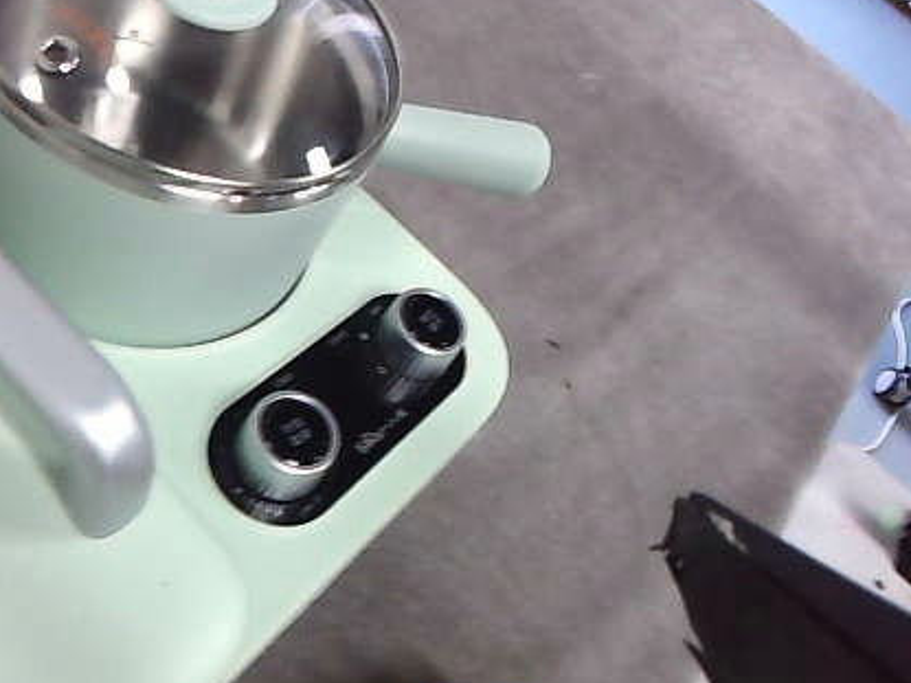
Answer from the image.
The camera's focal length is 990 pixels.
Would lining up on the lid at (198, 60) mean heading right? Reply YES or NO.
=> NO.
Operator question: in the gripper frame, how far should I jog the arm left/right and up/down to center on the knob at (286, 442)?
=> You'd move 1.6 cm to the left and 9.6 cm down.
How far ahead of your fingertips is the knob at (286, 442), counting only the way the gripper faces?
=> 19.4 cm more.
